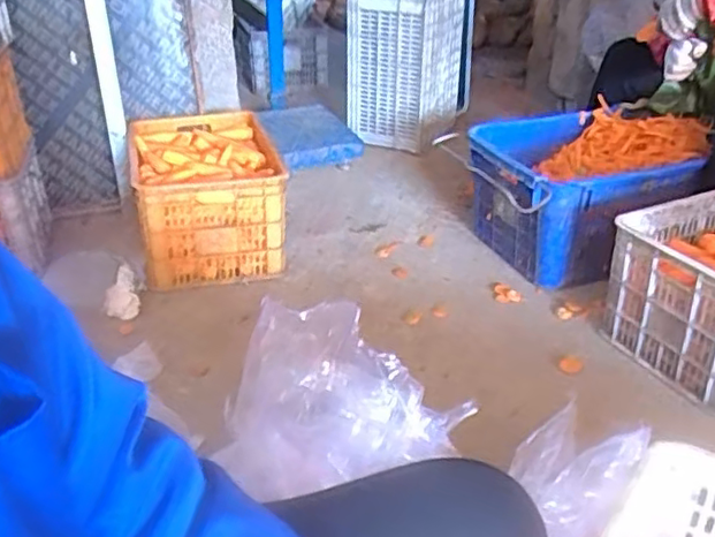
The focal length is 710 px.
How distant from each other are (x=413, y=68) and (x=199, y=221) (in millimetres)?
1003

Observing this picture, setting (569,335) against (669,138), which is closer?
(569,335)

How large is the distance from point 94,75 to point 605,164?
142.6 centimetres

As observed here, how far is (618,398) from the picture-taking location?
53.61 inches

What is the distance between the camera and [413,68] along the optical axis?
2294 mm

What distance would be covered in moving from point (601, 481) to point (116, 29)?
5.906 feet

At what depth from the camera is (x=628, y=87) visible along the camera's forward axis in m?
1.868

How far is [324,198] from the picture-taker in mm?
2117

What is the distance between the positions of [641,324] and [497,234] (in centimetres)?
46.2

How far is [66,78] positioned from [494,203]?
4.133 feet

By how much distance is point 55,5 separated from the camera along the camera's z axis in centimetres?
198.4

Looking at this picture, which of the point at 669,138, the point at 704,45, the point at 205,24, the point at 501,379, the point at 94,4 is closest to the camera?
the point at 501,379

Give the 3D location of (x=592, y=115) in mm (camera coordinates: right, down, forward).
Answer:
(626, -407, 1904)

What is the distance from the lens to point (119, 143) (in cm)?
203.1

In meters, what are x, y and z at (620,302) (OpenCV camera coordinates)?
(0.534, 0.069, 1.454)

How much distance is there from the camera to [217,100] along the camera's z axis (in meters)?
2.297

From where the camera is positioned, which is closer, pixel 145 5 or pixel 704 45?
pixel 704 45

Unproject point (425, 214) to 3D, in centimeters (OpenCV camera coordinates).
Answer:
(19.5, -15.4, 205.3)

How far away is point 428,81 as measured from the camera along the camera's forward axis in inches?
93.14

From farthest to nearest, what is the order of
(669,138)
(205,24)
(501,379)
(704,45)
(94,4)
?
1. (205,24)
2. (94,4)
3. (669,138)
4. (704,45)
5. (501,379)

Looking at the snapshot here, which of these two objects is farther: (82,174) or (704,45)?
(82,174)

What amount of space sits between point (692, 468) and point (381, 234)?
1242mm

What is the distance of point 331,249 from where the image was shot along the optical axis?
1.879m
